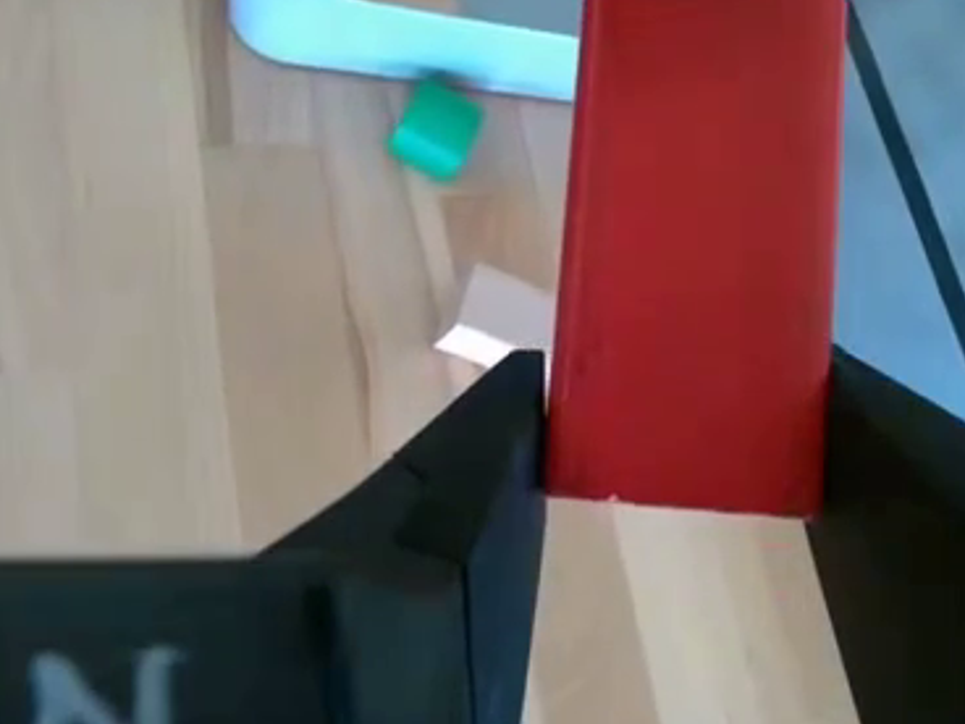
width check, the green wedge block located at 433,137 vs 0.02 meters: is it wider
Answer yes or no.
yes
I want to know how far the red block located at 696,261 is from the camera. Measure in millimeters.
Approximately 90 millimeters.
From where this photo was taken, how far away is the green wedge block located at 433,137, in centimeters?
I'd say 36.0 centimeters.
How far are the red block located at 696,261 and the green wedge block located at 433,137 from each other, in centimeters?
Straight line: 28.3 centimeters.
